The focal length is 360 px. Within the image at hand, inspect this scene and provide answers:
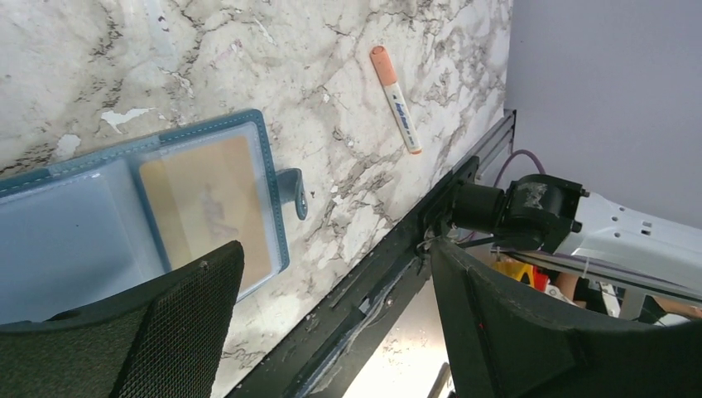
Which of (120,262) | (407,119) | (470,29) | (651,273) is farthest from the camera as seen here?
(470,29)

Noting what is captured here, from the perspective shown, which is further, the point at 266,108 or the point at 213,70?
the point at 266,108

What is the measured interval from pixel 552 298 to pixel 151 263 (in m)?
0.16

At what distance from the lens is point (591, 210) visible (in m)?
0.39

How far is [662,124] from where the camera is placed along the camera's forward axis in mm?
564

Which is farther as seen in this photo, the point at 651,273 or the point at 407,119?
the point at 651,273

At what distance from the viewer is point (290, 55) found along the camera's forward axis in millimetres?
209

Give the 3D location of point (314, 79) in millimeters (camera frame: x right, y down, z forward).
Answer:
(-25, -80, 230)

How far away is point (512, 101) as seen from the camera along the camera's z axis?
26.67 inches

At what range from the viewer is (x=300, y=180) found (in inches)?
8.63

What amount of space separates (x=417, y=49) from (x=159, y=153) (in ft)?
0.86

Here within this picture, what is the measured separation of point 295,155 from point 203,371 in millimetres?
148

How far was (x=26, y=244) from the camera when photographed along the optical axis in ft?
0.40

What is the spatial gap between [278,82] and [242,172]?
5.8cm

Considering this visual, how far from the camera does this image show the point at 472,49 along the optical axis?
45.5 centimetres

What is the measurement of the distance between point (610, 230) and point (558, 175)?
0.35 m

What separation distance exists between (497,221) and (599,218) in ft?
0.35

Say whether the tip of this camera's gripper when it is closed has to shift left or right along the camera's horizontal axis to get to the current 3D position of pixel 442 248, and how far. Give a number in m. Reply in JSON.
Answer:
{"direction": "right", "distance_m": 0.041}

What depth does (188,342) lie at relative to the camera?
9.8 cm

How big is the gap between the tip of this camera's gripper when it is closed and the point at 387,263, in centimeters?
23.7

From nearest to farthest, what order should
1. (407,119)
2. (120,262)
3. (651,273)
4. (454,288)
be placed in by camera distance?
(454,288) < (120,262) < (407,119) < (651,273)

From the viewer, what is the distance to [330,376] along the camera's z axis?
0.32m

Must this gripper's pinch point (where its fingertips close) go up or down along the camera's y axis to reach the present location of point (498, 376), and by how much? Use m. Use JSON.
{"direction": "down", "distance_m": 0.023}

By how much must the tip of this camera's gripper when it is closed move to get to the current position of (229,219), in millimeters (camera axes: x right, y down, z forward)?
(-58, -10, 39)

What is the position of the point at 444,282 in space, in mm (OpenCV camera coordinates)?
(33, 29, 132)

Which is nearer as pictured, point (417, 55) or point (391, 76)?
point (391, 76)

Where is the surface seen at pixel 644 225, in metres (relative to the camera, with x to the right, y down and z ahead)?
(0.307, 0.023, 0.376)
